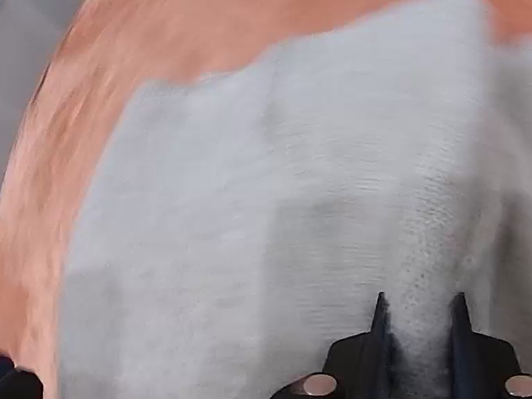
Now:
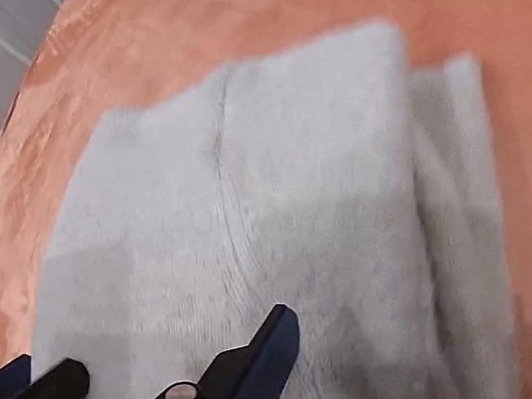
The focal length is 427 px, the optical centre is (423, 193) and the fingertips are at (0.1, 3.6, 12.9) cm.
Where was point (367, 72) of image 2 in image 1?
[445, 47]
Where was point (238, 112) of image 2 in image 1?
[294, 87]
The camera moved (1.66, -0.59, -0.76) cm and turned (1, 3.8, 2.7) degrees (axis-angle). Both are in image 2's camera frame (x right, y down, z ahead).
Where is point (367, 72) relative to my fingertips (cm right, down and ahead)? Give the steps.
Same point in image 1: (445, 47)
Lens distortion: small
Without the rotation = (445, 47) rotated by (-1, -3.8, -2.7) degrees = (410, 55)
Shift in x = 410 - 367 = 43 px
Pixels from centre = 410 - 423 = -13 px
Depth = (focal length · move right - pixels from centre · move ahead) / shift = (427 · 1.66 - (-13) · (-0.76)) / 43 = (708.82 - 9.88) / 43 = 698.94 / 43 = 16.3 cm
Right of the camera ≈ -2.2 cm
Down from the camera ≈ -4.8 cm
Offset = (right, down, depth) - fingertips = (-2.2, -4.8, 16.3) - (0.1, 3.6, 12.9) = (-2.3, -8.4, 3.4) cm
Between the fingers? no
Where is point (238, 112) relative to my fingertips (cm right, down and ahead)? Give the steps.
Same point in image 1: (294, 87)
Lens distortion: too large to triangulate
Depth ≈ 17.6 cm
Right of the camera ≈ -8.3 cm
Down from the camera ≈ -3.6 cm
Offset = (right, down, depth) - fingertips = (-8.3, -3.6, 17.6) - (0.1, 3.6, 12.9) = (-8.4, -7.2, 4.7) cm
Between the fingers? no
